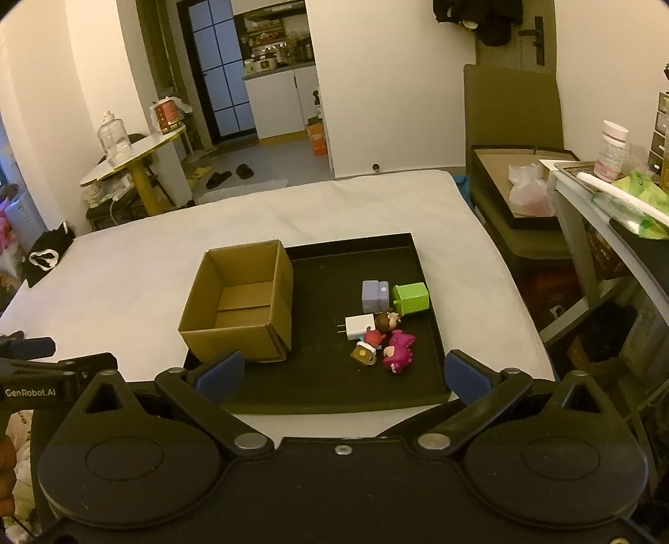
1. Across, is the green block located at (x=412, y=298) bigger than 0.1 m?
no
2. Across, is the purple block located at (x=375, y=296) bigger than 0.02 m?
yes
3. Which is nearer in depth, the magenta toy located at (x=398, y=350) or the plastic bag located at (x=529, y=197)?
the magenta toy
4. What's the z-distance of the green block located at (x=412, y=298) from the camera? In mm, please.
around 478 mm
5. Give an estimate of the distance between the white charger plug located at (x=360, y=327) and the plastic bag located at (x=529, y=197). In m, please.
around 0.53 m
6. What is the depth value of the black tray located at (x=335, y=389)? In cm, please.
around 43 cm
